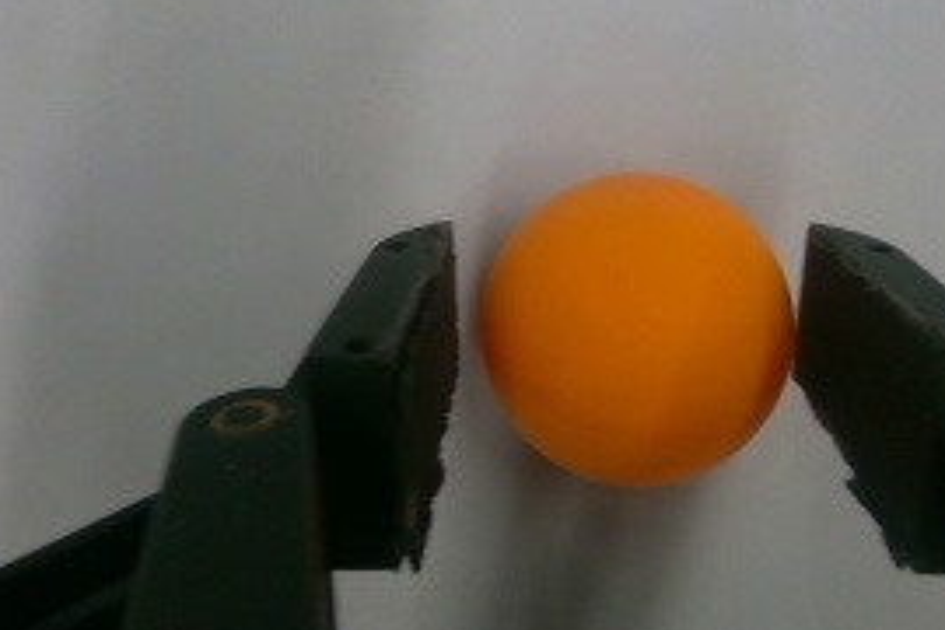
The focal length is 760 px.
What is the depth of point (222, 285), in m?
0.126
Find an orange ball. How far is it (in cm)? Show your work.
Location: (638, 323)
Endpoints: (527, 221), (745, 439)
Size in pixels = √((745 − 527)² + (439 − 221)²) = 308 px
True size ≈ 3.4 cm
Depth = focal length × true size / size in pixels = 760 × 3.4 / 308 = 8.4 cm
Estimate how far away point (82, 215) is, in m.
0.126
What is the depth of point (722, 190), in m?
0.125
